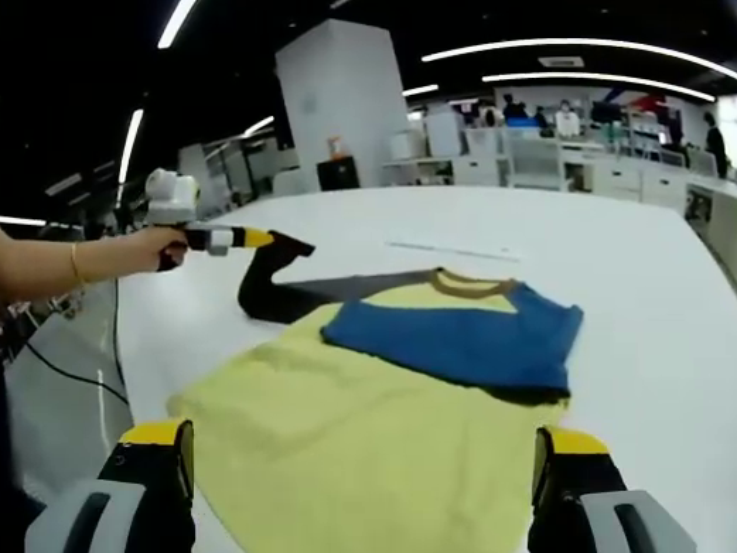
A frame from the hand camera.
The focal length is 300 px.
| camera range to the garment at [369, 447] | 21.6 centimeters. |
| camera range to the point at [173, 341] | 43.3 centimeters. |
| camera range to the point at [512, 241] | 54.5 centimeters. |
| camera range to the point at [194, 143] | 434.8 centimeters. |
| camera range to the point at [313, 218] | 104.2 centimeters. |
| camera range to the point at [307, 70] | 270.9 centimeters. |
